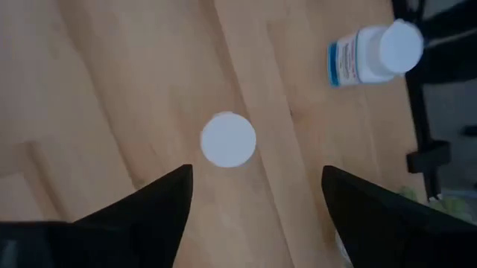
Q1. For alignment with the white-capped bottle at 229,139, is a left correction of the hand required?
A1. Yes

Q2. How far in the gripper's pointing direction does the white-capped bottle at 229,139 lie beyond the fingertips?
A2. About 8.7 cm

